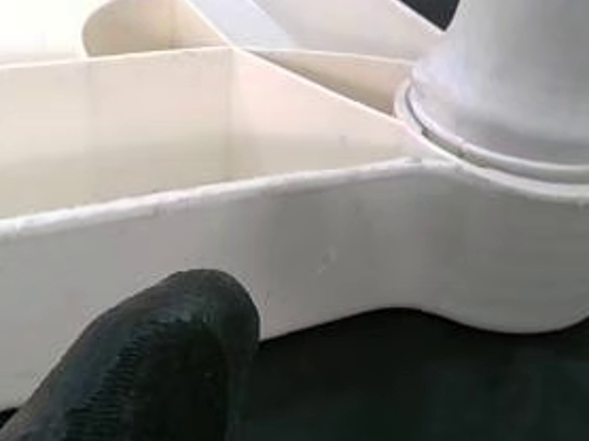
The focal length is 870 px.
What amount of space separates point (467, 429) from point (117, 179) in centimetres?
8.7

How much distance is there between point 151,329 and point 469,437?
0.284ft

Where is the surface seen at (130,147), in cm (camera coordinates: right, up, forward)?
(-3.3, 1.5, 18.3)

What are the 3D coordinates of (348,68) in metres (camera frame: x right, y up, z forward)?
(0.012, 0.032, 0.185)

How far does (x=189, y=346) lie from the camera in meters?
0.09

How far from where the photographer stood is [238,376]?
0.10m

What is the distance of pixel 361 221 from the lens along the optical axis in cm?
15.4

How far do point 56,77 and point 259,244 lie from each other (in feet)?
0.18

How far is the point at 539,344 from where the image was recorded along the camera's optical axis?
0.564ft

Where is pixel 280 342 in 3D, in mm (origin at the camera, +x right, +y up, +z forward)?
(-2, -23, 168)

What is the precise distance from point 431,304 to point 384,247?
0.02 m

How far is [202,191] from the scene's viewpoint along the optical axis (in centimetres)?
13.8

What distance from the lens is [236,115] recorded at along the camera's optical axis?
0.19 m

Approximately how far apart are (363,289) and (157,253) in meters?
0.04

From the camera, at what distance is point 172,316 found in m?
0.09

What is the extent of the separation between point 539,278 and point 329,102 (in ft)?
0.18

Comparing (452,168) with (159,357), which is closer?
(159,357)

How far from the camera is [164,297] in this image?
0.09 m

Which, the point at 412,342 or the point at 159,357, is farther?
the point at 412,342

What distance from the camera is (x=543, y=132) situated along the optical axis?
0.486ft

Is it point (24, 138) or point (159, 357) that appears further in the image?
point (24, 138)
